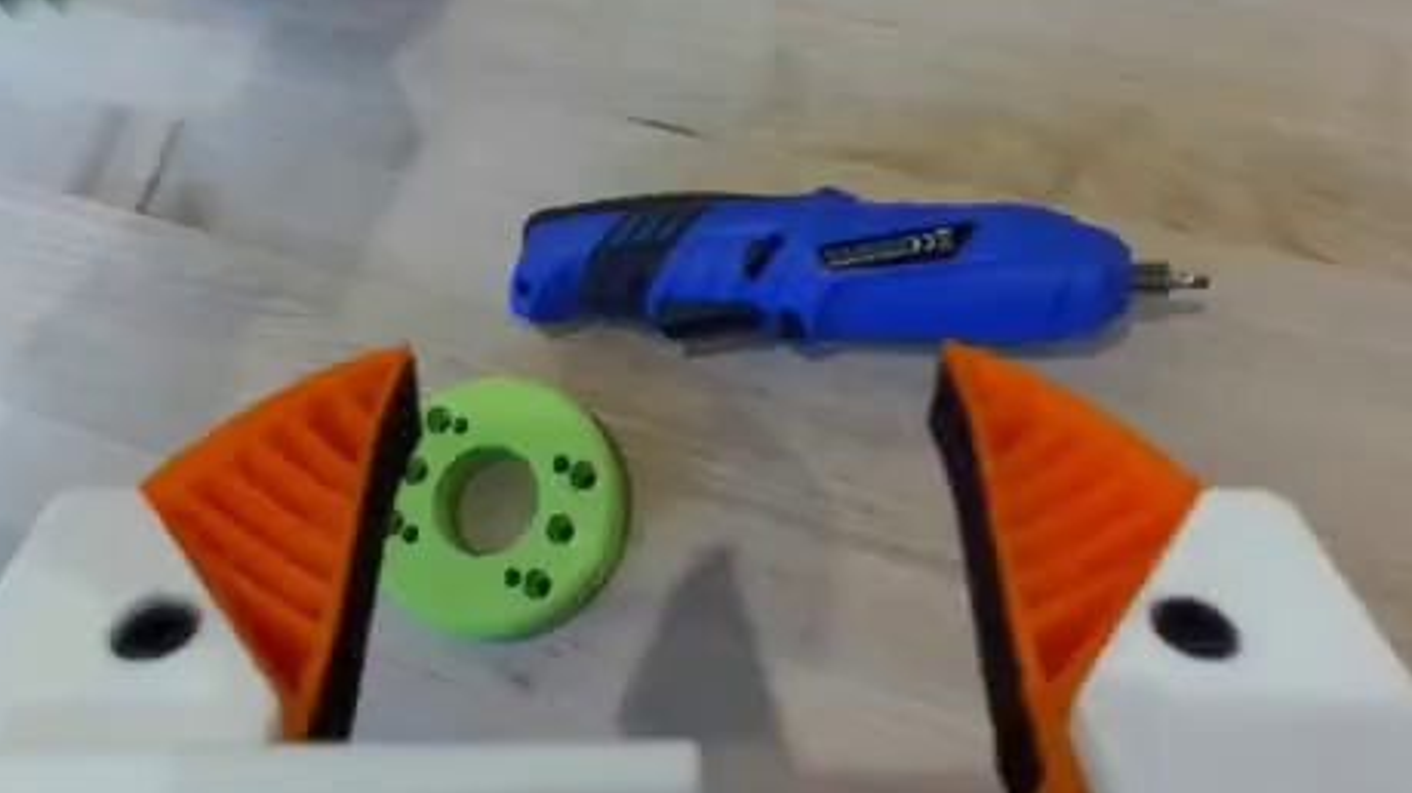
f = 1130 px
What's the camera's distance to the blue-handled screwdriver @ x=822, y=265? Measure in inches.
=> 14 inches
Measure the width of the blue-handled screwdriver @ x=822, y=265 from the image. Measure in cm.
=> 5 centimeters
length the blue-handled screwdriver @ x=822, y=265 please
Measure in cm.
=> 22 centimeters
